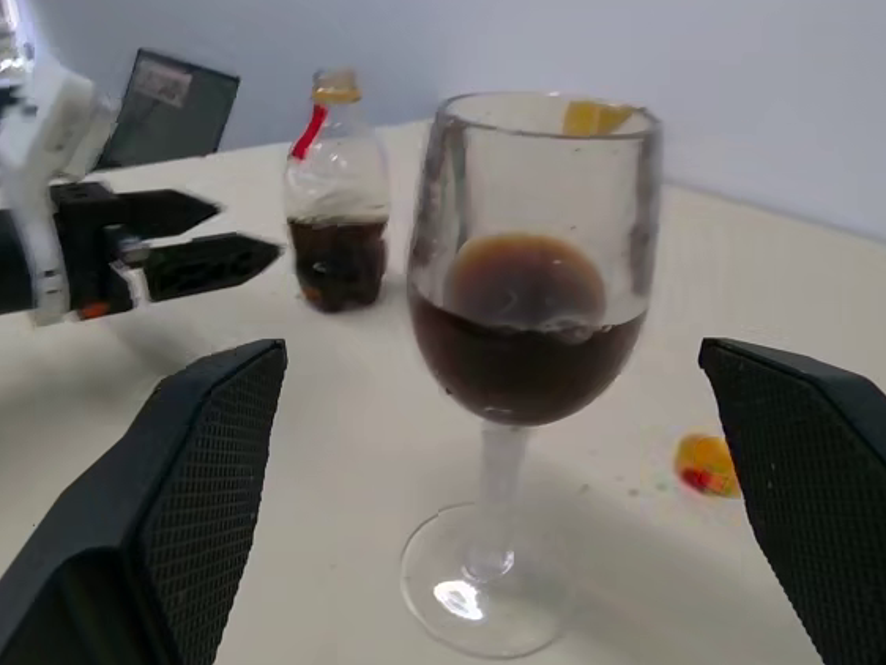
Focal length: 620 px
(1) If a cord tied at the lens exactly reached the drink, would it be too short for the bottle at <335, 177>?
Solution: yes
(2) A tray lid slides in from the camera's right side. Which is hidden first: the bottle at <335, 177> or the drink?
Solution: the drink
(3) Would light from a torch held at the drink have to travel right or left across the picture to reach the bottle at <335, 177>?
Solution: left
(4) After rotating the image 180 degrees, would the bottle at <335, 177> be shown lower than the drink?
Solution: yes
